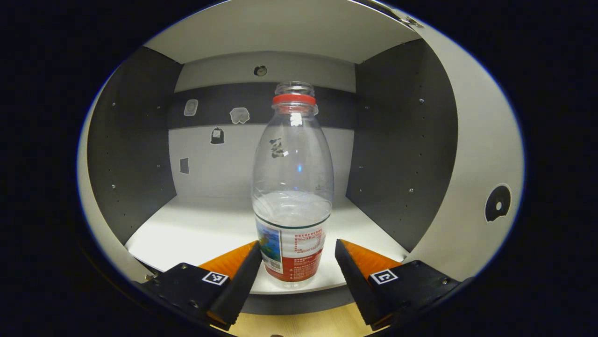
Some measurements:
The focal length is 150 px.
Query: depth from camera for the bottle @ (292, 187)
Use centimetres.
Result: 8.9
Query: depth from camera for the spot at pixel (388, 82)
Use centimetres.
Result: 20.0
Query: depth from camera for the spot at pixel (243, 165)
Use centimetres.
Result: 33.7
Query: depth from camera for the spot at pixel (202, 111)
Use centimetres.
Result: 28.1
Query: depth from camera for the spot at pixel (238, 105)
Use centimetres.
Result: 29.6
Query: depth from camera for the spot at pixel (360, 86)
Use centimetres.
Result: 29.7
